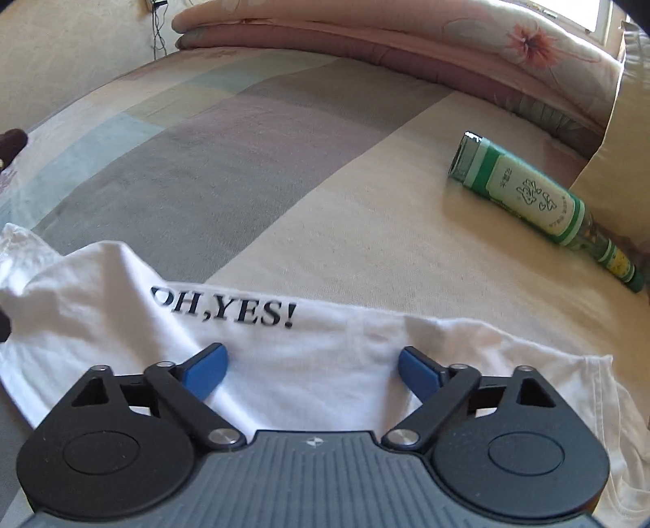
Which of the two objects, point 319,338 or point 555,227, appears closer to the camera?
point 319,338

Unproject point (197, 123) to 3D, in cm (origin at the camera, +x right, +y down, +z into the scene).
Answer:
(-14.4, -19.1, 31.8)

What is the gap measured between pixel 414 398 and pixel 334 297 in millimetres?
72

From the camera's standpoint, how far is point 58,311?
0.522ft

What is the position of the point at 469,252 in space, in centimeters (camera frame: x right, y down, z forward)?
(11.1, -1.9, 19.7)

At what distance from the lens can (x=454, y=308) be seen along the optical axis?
0.170 meters

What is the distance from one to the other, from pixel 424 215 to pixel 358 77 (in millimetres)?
352

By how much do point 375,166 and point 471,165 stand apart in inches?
3.37

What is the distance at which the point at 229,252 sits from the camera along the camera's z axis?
19.4 cm

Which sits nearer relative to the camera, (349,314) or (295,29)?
(349,314)

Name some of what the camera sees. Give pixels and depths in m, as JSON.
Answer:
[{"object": "white T-shirt", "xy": [325, 358], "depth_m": 0.152}, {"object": "bed", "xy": [227, 171], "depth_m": 0.252}, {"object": "green bottle", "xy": [536, 203], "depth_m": 0.199}]

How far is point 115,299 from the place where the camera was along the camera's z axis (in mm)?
163

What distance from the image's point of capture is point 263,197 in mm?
227

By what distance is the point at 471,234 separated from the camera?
20.8 cm

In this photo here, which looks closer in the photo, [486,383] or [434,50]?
[486,383]

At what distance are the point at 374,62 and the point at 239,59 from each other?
293mm

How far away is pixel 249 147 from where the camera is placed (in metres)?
0.274

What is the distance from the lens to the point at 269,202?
22.3 cm
